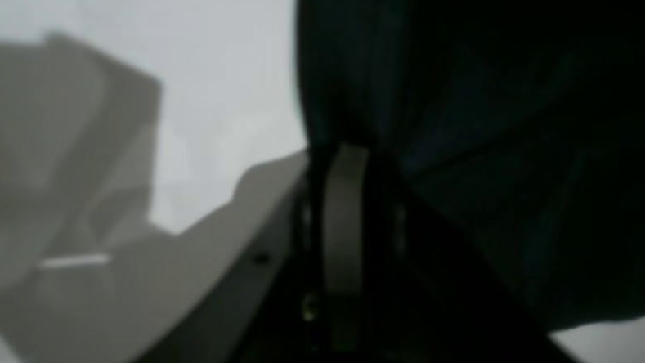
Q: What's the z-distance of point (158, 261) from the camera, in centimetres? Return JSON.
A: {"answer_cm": 11.9}
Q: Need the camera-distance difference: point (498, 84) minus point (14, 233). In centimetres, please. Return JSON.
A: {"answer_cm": 4.3}
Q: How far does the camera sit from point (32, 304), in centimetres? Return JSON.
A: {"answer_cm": 11.0}
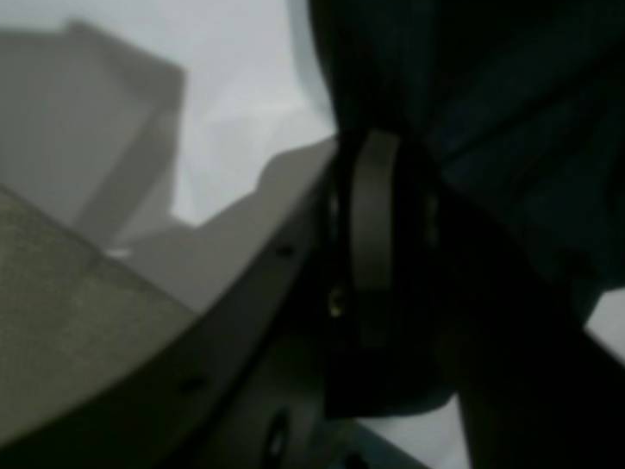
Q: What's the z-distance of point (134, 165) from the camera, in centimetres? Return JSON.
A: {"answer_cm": 11.6}
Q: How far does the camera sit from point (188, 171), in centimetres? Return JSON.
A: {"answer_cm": 12.0}
